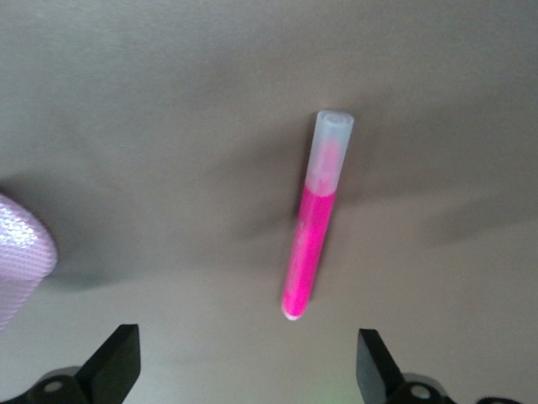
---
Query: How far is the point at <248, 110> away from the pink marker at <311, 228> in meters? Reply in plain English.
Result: Close to 0.068 metres.
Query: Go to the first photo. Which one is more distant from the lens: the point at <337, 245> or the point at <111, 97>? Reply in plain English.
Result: That's the point at <337, 245>.
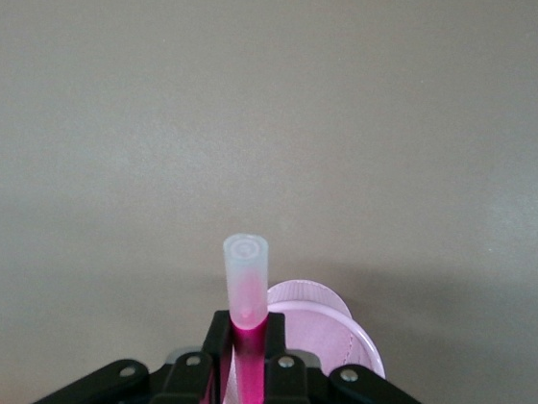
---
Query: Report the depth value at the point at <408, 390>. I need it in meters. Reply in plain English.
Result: The camera is 0.277 metres from the point at <408, 390>.
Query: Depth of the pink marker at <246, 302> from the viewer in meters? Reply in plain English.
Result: Roughly 0.135 metres from the viewpoint.
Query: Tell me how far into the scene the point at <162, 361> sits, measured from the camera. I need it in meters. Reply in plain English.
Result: It's about 0.297 metres away.
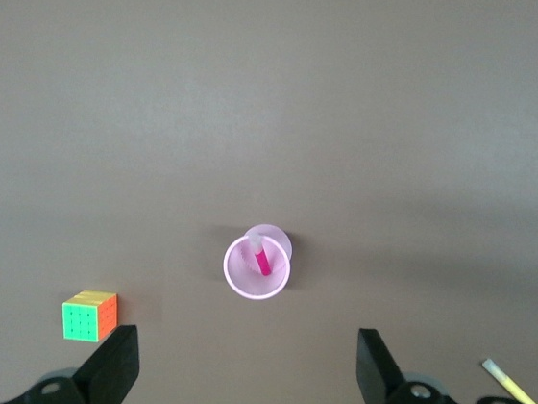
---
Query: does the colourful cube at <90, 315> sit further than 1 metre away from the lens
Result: No.
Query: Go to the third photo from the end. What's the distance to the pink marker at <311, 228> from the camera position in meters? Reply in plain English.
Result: That's 0.194 metres.
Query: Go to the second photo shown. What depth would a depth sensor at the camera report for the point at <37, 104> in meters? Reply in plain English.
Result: 0.317 metres or so.
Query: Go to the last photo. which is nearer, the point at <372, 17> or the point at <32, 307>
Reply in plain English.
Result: The point at <372, 17>.
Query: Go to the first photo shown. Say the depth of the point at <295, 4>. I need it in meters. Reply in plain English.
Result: I'd say 0.142 metres.
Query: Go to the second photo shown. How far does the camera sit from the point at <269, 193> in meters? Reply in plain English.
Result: The depth is 0.295 metres.
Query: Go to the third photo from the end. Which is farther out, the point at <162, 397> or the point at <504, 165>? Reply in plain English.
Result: The point at <162, 397> is deeper.
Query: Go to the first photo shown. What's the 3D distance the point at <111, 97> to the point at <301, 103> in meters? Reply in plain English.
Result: About 0.089 metres apart.
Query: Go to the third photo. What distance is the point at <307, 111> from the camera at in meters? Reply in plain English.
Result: 0.563 metres from the camera.
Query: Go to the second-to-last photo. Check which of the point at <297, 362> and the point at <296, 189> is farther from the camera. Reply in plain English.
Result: It's the point at <296, 189>.
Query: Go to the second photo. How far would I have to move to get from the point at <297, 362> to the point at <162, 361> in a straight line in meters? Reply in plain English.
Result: 0.217 metres or so.
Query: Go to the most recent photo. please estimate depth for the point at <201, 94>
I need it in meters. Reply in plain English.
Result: Depth: 0.579 metres.
